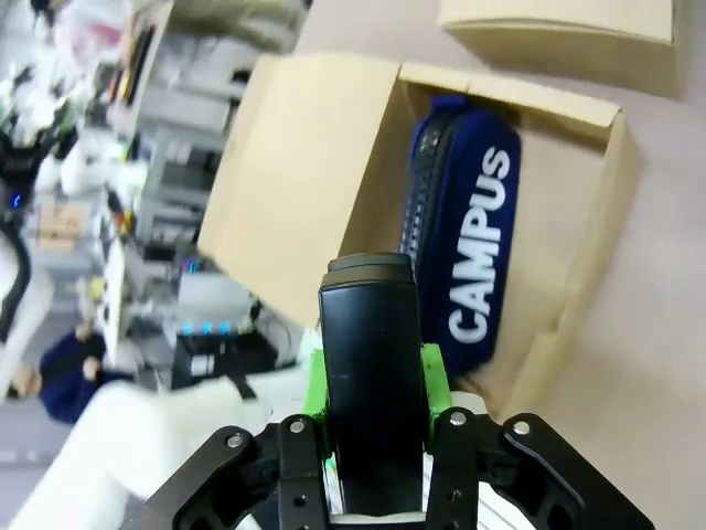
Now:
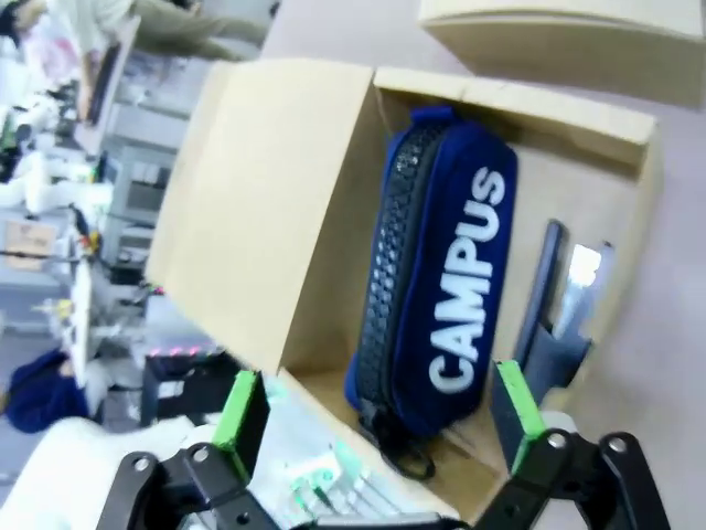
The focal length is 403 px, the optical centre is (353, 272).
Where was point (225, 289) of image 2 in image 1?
[272, 252]
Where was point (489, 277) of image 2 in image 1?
[498, 241]
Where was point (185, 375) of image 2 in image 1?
[217, 353]
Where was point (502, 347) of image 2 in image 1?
[510, 302]
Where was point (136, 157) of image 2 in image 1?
[169, 137]
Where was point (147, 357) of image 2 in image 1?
[179, 334]
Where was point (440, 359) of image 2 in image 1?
[458, 312]
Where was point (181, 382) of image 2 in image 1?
[212, 359]
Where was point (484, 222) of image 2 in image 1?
[493, 193]
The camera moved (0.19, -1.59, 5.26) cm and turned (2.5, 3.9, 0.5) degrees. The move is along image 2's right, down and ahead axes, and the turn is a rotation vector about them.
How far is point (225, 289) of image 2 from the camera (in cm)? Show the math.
In image 1: (272, 252)
Lens distortion: small
Without the rotation = (272, 252) rotated by (-2.5, -3.9, -0.5) degrees = (243, 270)
Parallax in y = 270 - 289 = -19 px
Pixels from centre = 270 - 272 = -2 px
Depth = (focal length · move down - pixels from centre · move ahead) / parallax = (403 · (-1.59) - (-2) · 5.26) / (-19) = (-640.77 - (-10.52)) / (-19) = -630.25 / (-19) = 33.2 cm
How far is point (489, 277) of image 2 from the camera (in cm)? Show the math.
In image 1: (498, 241)
Lens distortion: too large to triangulate
Estimated depth ≈ 25.8 cm
